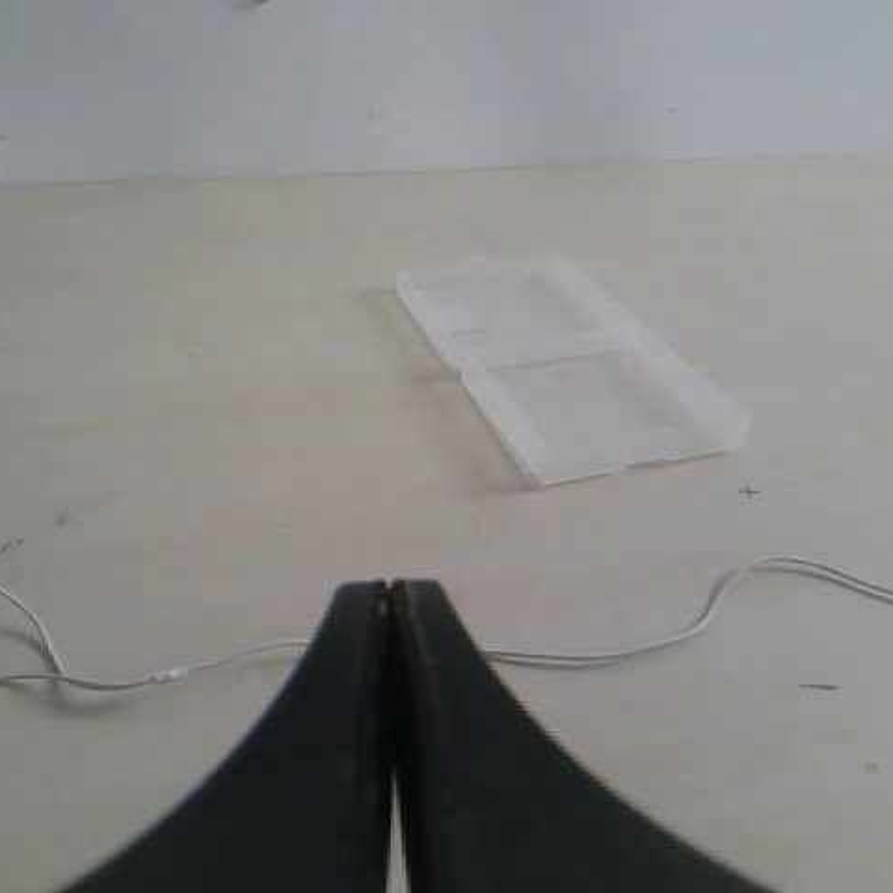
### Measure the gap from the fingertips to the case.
0.392 meters

